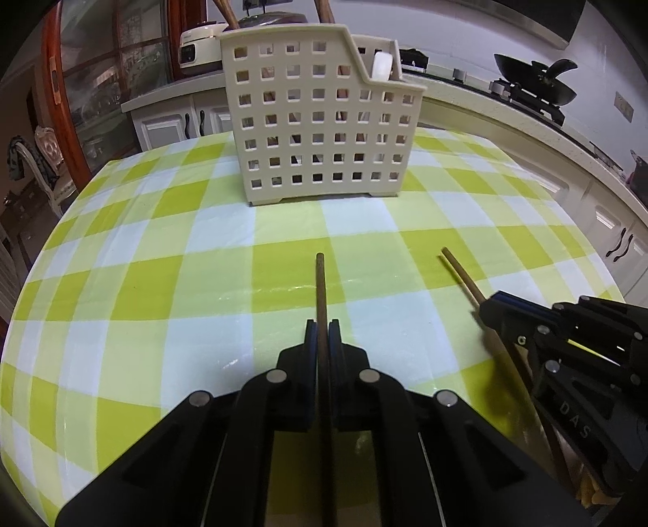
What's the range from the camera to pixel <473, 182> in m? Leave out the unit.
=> 0.261
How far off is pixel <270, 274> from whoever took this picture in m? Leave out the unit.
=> 0.162
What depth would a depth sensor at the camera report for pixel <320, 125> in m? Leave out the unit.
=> 0.161
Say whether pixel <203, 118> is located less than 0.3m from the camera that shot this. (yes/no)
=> No.
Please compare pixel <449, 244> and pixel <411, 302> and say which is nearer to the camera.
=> pixel <411, 302>
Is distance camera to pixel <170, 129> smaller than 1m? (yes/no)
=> Yes.
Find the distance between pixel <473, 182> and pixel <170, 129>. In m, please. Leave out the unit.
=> 0.881
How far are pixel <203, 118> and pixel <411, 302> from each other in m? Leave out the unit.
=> 0.760
